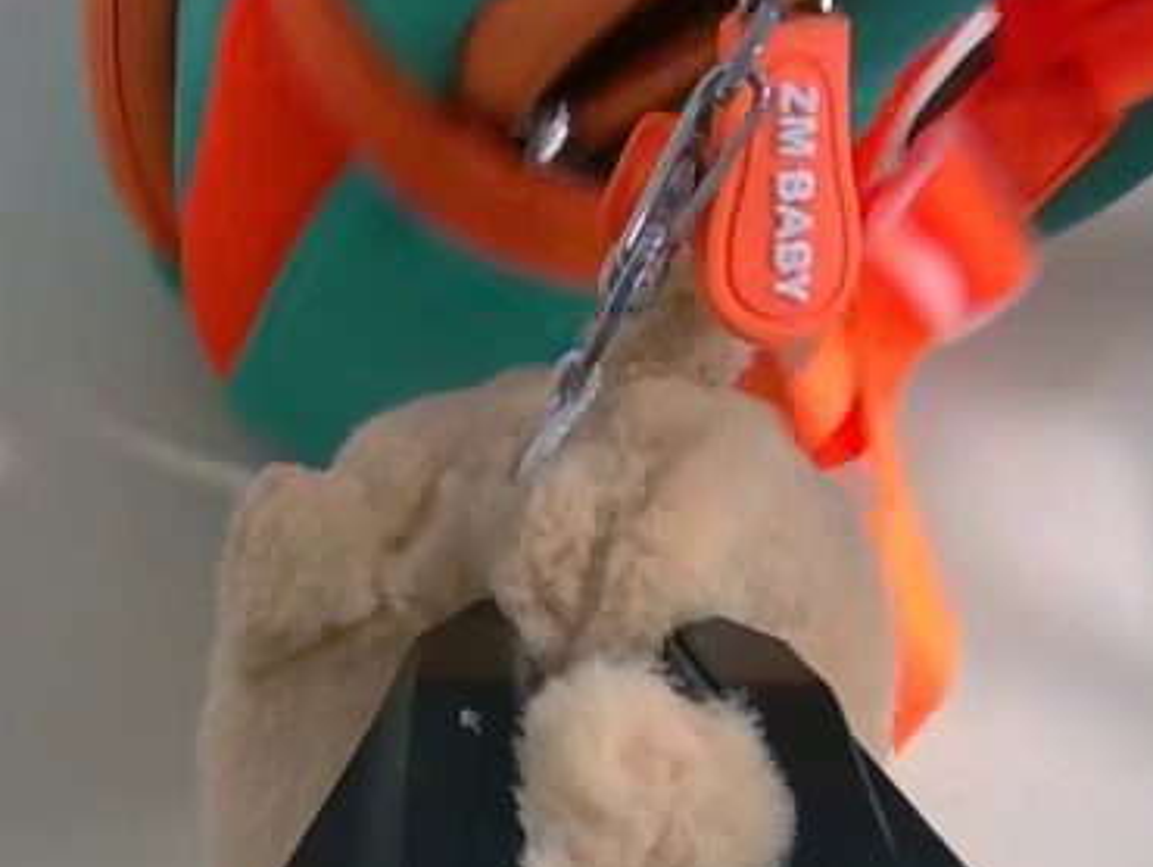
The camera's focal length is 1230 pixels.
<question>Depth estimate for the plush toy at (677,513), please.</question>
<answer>about 9.2 cm</answer>
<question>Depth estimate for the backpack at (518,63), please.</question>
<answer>about 11.8 cm</answer>
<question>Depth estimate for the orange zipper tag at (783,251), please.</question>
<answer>about 8.9 cm</answer>
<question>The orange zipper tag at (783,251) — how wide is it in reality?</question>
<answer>about 1.0 cm</answer>
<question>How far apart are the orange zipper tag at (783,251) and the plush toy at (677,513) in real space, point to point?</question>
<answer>about 2.0 cm</answer>
